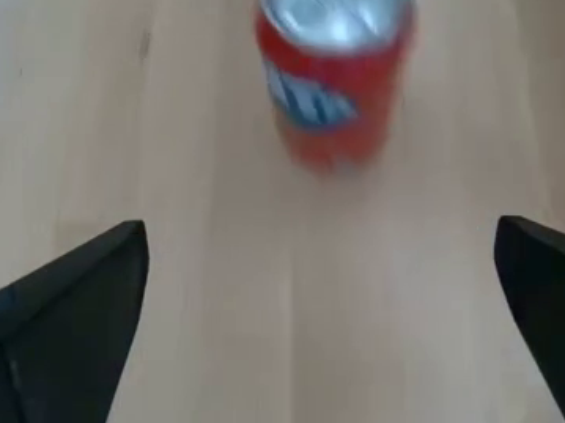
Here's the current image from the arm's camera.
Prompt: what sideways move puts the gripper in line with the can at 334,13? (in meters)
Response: 0.012 meters right, more or less.

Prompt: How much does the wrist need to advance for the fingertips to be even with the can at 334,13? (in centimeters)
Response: Looks like 9.7 centimeters.

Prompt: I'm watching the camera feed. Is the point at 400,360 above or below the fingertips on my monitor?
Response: In the image, the point at 400,360 is below the fingertips.

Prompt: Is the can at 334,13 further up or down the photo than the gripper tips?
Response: The can at 334,13 is further up in the photo.

